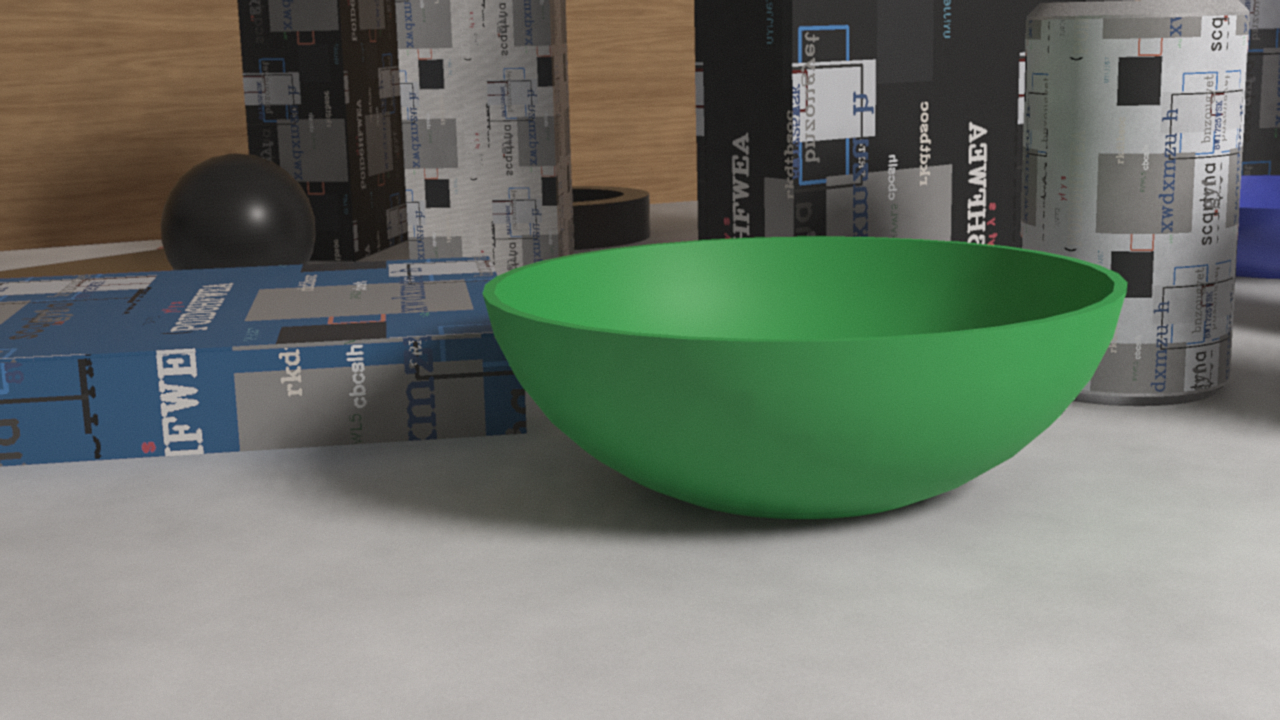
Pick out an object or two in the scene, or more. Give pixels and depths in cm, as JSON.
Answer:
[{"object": "can", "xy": [1142, 178], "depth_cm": 47.3}, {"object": "bowl", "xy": [805, 394], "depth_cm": 33.9}]

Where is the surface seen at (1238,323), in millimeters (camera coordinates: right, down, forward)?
(230, -14, 615)

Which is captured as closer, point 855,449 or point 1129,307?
point 855,449

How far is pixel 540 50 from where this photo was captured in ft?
2.327

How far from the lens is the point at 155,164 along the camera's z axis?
3.727 feet

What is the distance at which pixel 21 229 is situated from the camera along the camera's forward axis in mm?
1109

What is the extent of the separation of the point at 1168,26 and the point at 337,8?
1.532 feet

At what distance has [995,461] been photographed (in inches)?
14.90

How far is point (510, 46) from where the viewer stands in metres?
0.710

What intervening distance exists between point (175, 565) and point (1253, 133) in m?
0.665

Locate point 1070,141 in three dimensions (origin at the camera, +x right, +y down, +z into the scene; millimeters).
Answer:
(130, -66, 481)

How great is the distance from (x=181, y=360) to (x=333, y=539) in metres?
0.103

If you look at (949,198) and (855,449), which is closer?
(855,449)

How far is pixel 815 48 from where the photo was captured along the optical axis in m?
0.584

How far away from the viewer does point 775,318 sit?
486 mm

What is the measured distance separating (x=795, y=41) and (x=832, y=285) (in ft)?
0.425

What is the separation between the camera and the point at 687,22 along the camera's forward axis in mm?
1275

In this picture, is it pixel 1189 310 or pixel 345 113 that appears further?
pixel 345 113
